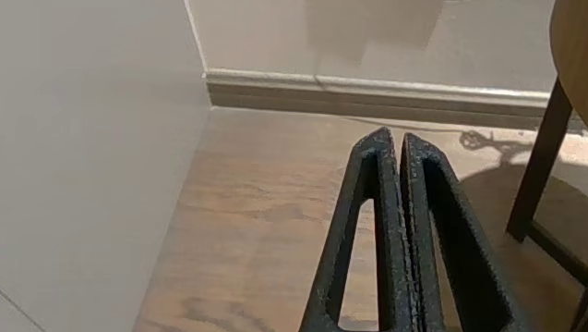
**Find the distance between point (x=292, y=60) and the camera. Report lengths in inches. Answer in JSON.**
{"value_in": 37.5}

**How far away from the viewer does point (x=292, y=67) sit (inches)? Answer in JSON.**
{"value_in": 38.1}

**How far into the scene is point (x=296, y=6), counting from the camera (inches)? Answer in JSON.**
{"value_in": 34.1}

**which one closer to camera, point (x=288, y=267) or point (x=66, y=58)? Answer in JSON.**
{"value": "point (x=66, y=58)"}

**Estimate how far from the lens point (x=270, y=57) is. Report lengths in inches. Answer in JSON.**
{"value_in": 37.7}

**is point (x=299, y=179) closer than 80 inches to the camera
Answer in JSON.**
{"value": true}

